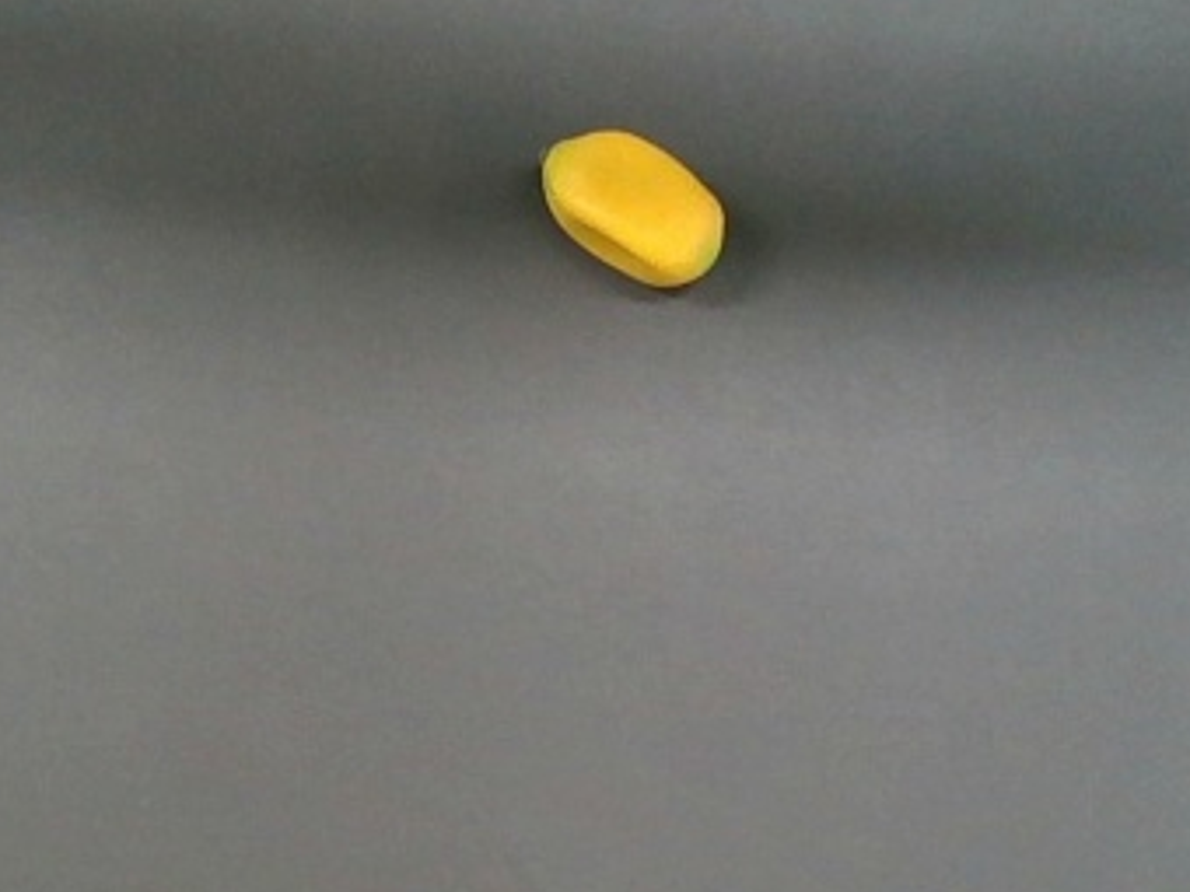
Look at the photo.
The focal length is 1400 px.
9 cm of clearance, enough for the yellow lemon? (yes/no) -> Yes
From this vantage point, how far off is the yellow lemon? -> The camera is 56.1 cm from the yellow lemon.
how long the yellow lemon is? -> 7.7 cm end to end.
